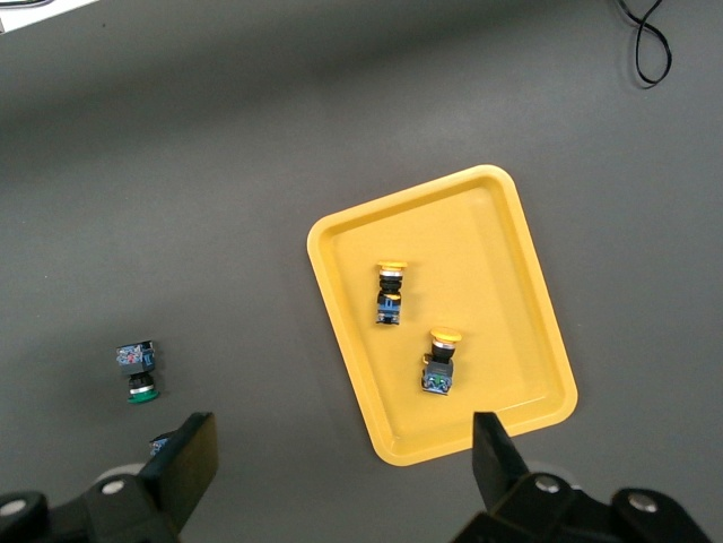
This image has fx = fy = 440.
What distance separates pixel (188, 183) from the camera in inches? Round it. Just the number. 23
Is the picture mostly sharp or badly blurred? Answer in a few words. Mostly sharp
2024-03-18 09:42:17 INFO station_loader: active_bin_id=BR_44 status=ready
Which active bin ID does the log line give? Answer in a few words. BR_44
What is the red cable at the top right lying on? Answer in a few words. The cable is black; a grey surface
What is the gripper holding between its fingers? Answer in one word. Nothing
